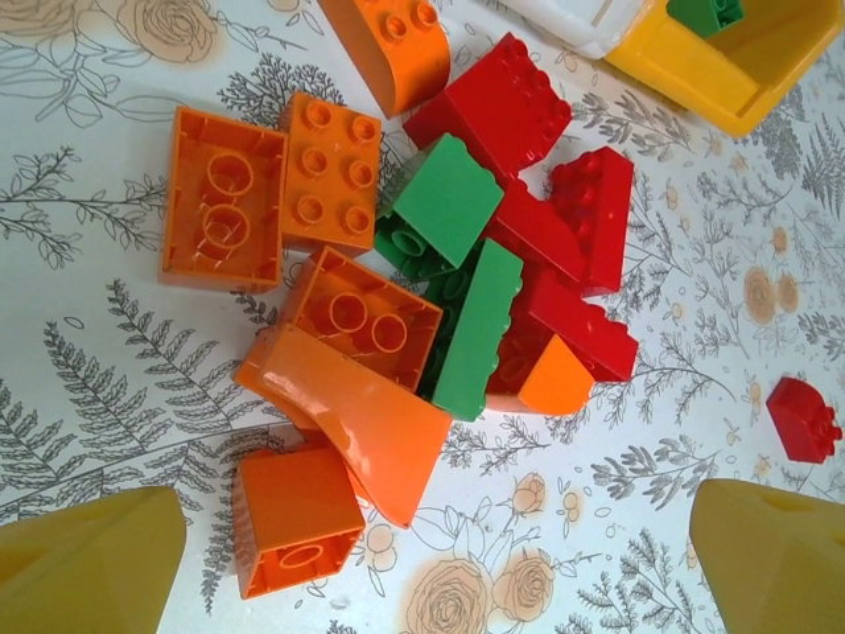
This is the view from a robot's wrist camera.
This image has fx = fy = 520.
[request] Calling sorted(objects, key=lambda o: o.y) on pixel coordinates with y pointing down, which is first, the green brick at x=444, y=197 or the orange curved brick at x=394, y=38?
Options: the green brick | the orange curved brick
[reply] the orange curved brick
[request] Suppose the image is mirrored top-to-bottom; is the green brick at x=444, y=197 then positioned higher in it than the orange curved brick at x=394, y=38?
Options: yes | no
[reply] yes
